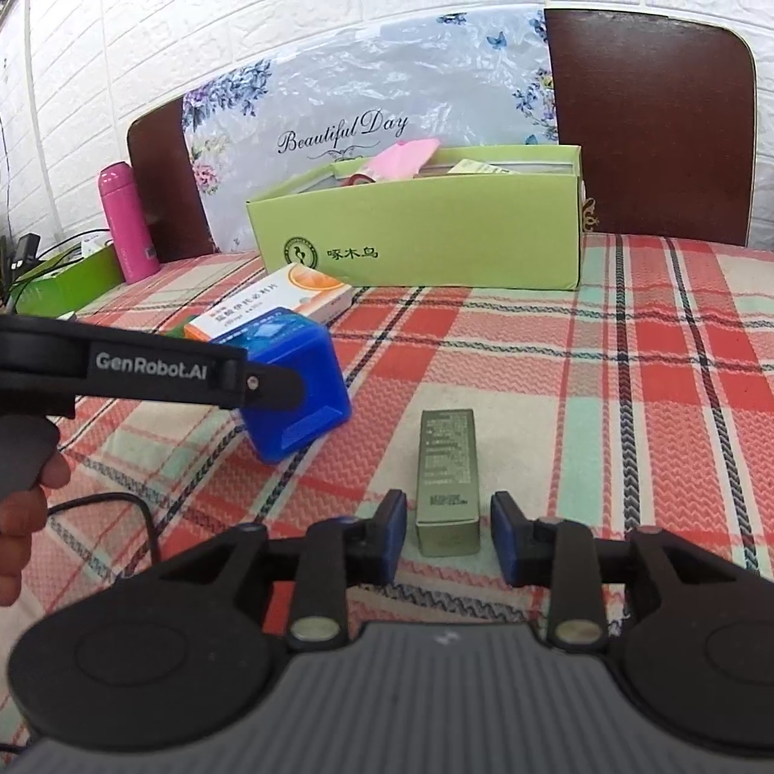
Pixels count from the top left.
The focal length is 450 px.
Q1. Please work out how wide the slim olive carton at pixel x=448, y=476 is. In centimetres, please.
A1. approximately 2 cm

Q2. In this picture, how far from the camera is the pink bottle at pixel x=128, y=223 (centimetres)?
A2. approximately 52 cm

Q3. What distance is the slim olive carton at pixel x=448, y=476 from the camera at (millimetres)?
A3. approximately 148 mm

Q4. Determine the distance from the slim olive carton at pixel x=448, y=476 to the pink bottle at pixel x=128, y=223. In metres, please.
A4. approximately 0.68 m

